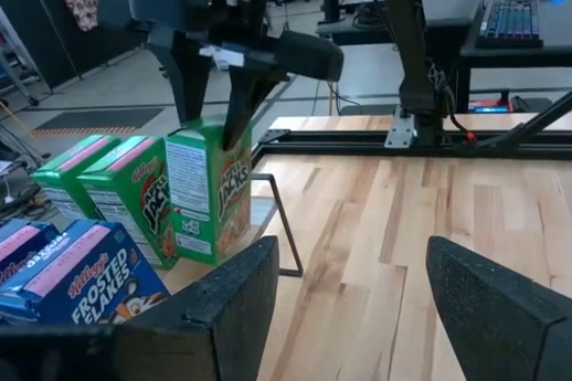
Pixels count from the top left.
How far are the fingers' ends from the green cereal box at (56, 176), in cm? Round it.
Something like 33 cm.
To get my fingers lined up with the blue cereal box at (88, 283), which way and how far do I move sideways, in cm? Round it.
Something like 16 cm left.
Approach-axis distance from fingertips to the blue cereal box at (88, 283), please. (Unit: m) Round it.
About 0.09 m.
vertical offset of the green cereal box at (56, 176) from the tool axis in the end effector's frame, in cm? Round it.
The gripper should go 4 cm down.
